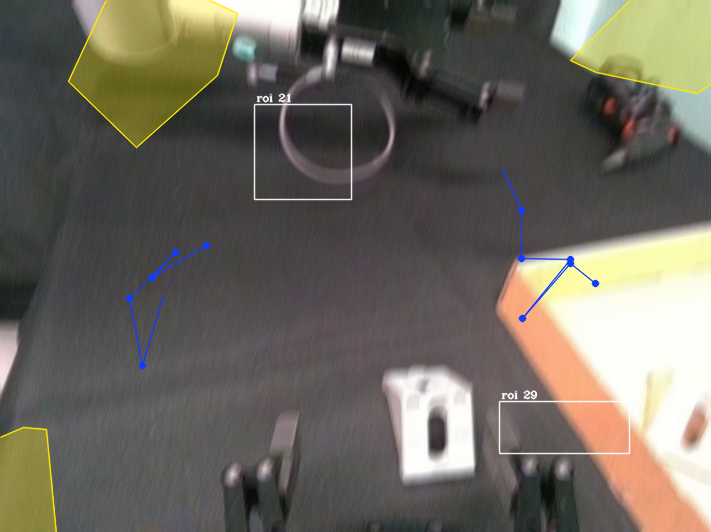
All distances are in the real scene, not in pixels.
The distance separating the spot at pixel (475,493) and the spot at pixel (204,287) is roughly 189 millimeters.
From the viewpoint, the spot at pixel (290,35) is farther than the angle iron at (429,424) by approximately 71 millimeters.
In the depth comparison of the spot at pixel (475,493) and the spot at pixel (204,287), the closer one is the spot at pixel (475,493).
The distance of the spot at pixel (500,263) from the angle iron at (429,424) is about 145 millimeters.
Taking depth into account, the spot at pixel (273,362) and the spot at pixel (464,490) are 116 millimeters apart.
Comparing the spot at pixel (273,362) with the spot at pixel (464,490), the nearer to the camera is the spot at pixel (464,490).
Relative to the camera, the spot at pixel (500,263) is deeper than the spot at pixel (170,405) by 92 millimeters.
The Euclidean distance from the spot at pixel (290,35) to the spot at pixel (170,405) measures 229 millimeters.
